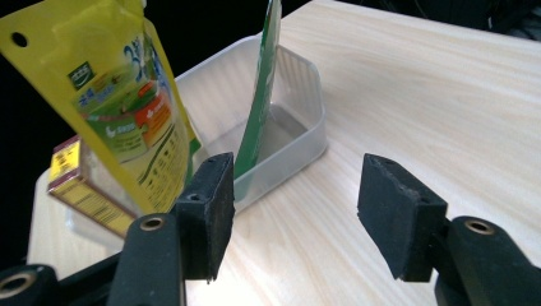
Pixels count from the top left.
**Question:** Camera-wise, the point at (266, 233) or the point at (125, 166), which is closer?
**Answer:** point at (125, 166)

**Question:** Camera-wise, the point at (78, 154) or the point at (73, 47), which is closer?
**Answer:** point at (73, 47)

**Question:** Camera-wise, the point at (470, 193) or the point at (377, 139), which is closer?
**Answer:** point at (470, 193)

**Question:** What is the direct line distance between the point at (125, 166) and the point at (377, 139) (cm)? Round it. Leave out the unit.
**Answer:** 23

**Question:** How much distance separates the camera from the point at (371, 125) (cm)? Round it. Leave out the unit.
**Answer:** 30

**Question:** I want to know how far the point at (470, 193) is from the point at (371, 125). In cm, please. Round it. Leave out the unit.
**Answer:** 11

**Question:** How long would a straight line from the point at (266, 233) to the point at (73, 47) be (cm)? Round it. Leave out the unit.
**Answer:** 20

